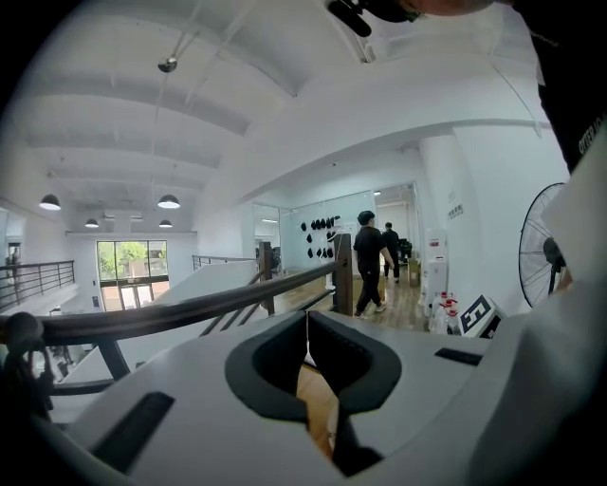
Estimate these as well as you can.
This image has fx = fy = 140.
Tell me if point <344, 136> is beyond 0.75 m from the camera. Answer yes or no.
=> yes
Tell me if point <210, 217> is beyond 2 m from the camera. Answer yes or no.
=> yes
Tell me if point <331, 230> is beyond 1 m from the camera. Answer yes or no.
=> yes
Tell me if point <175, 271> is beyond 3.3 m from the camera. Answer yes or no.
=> yes
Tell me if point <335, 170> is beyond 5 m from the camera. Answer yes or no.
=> no
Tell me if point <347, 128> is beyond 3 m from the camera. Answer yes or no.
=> no
